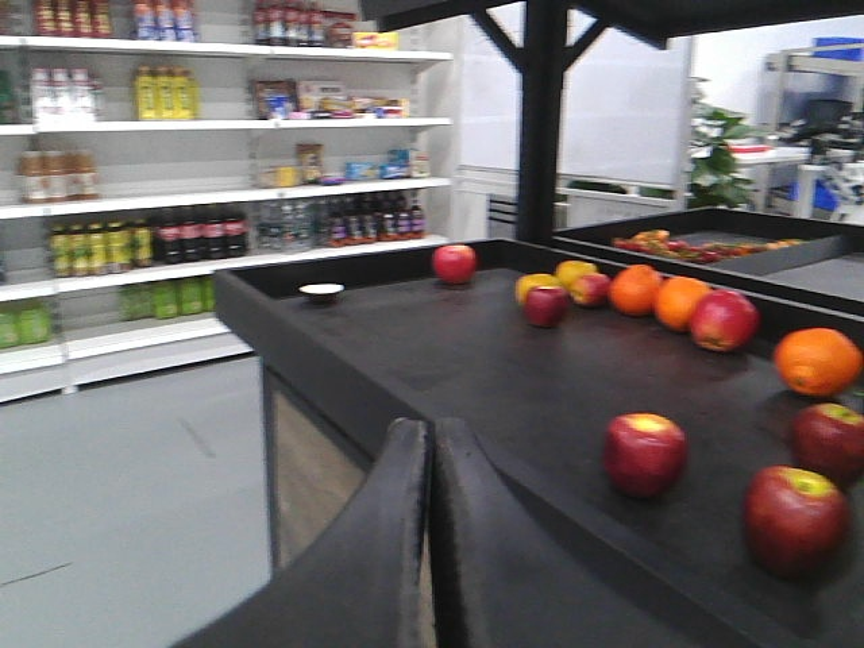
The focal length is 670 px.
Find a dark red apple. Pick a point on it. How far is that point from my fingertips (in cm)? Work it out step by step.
Where the fingertips would meet: pixel (428, 471), depth: about 12.0 cm
Dark red apple: pixel (724, 323), depth: about 102.0 cm
Ahead = object depth - fingertip depth = 102.0 - 12.0 = 90.0 cm
Right of the fingertips: about 45.1 cm
Down from the fingertips: about -0.3 cm
Distance = sqrt(ahead^2 + right^2 + down^2) = sqrt(90.0^2 + 45.1^2 + (-0.3)^2) = 100.7 cm
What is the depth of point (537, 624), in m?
0.061
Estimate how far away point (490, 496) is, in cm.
8.9
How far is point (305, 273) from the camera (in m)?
1.398
